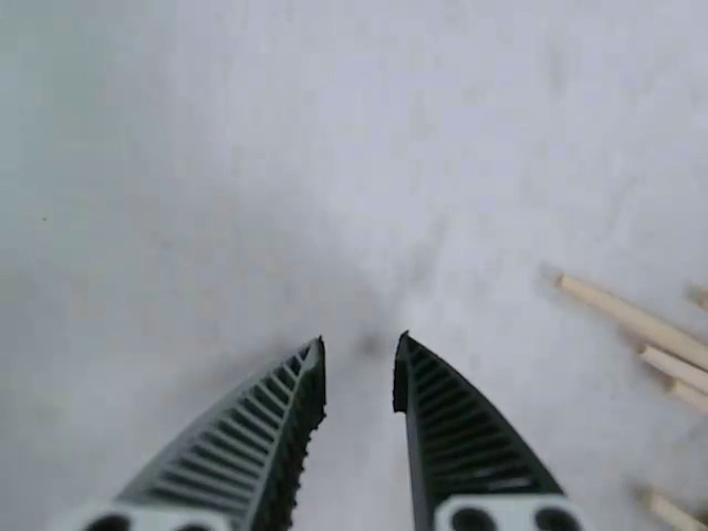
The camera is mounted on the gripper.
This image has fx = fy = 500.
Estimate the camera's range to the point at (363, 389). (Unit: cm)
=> 13.2
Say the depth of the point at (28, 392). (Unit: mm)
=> 139
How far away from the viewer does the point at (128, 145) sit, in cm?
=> 13.1
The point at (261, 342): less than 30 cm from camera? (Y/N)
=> Y.
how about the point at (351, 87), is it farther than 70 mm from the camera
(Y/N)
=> Y.
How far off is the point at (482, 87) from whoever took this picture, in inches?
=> 4.9
